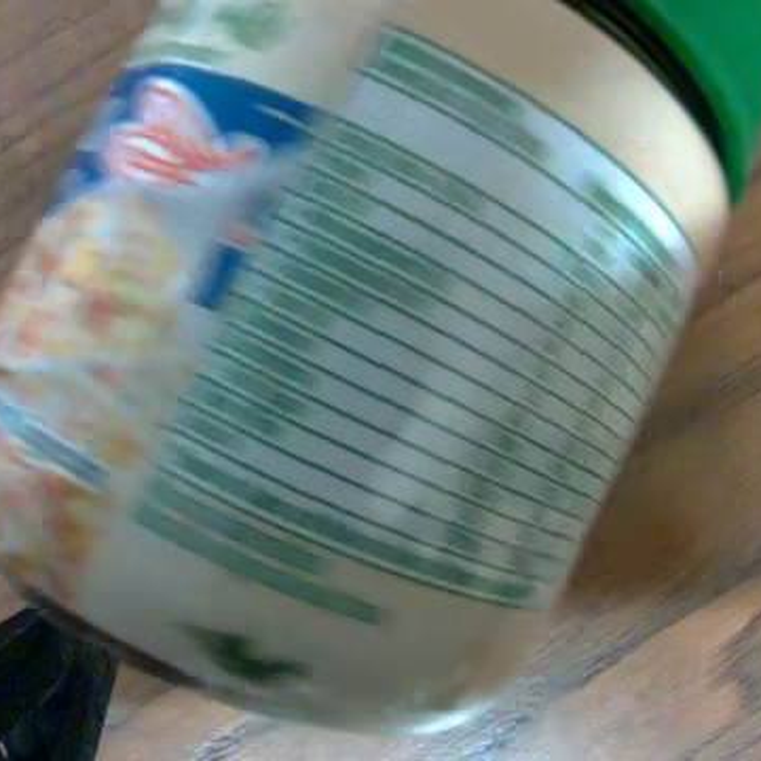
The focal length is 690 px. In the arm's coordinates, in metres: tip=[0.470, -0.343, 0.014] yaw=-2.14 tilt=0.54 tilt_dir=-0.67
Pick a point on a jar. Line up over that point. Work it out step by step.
Jar: pixel (343, 360)
Spot straight below the gripper: (433, 595)
Error right in the picture ≈ -0.010 m
Error up in the picture ≈ 0.033 m
Picture right, in the arm's axes = (cos(yaw), sin(yaw)) = (cos(-2.14), sin(-2.14)) = (-0.539, -0.842)
Picture up, in the arm's axes = (-sin(yaw), cos(yaw)) = (0.842, -0.539)
Move = error right · picture right + error up · picture up = -0.010 · (-0.539, -0.842) + 0.033 · (0.842, -0.539) = (0.033, -0.009) m
New position = tip + move = (0.470, -0.343) + (0.033, -0.009) = (0.503, -0.352) m
Distance to move = √(0.033² + (-0.009)²) = 0.034 m
Lined up before the move (within 0.02 m)? 0.034 ≥ 0.02, so no
